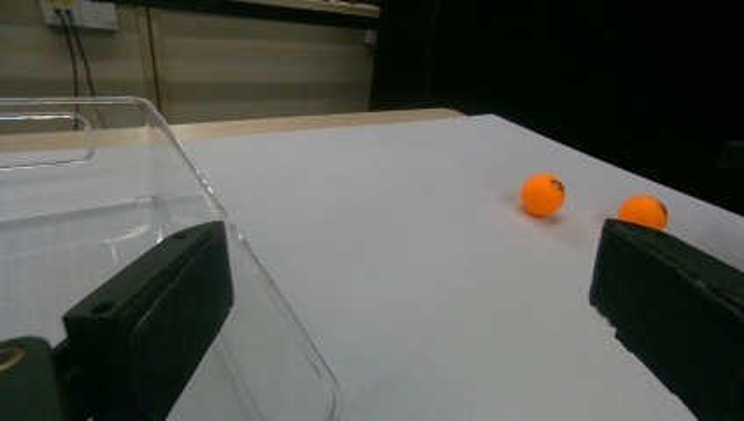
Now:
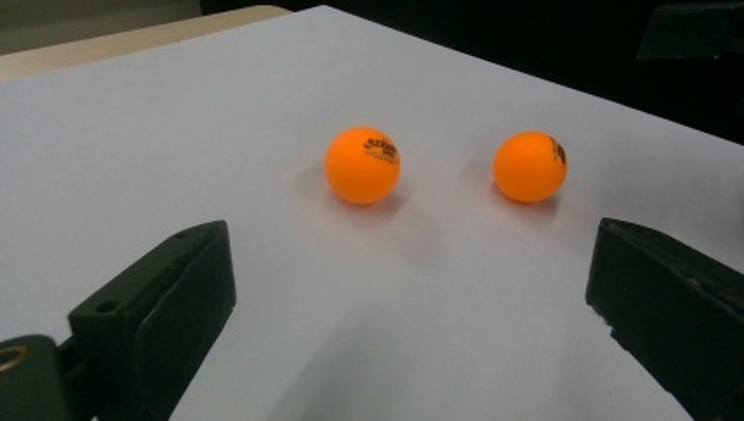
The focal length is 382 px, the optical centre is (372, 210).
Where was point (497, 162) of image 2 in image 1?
[621, 209]
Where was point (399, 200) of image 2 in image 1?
[558, 220]
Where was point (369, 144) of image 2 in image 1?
[552, 181]
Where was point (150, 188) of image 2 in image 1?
[425, 186]
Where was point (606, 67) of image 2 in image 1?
[718, 194]
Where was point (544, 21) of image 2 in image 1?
[660, 150]
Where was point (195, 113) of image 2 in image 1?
[434, 158]
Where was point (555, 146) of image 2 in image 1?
[660, 205]
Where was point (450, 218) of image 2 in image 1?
[588, 234]
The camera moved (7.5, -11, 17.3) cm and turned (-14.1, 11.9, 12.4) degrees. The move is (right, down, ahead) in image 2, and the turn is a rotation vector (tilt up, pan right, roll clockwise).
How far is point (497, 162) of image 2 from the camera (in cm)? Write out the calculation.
Same point in image 1: (621, 209)
Lens distortion: small
Without the rotation = (621, 209) rotated by (14.1, -11.9, -12.4) degrees = (513, 76)
Shift in y = 76 - 162 = -86 px
Pixels from centre = 76 - 210 = -134 px
Depth = (focal length · move down - pixels from centre · move ahead) / shift = (382 · (-11) - (-134) · 17.3) / (-86) = (-4202 - (-2318.2)) / (-86) = -1883.8 / (-86) = 21.9 cm
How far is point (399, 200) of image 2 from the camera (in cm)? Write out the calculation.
Same point in image 1: (558, 220)
Lens distortion: small
Without the rotation = (558, 220) rotated by (14.1, -11.9, -12.4) degrees = (461, 97)
Shift in y = 97 - 200 = -103 px
Pixels from centre = 97 - 210 = -113 px
Depth = (focal length · move down - pixels from centre · move ahead) / shift = (382 · (-11) - (-113) · 17.3) / (-103) = (-4202 - (-1954.9)) / (-103) = -2247.1 / (-103) = 21.8 cm
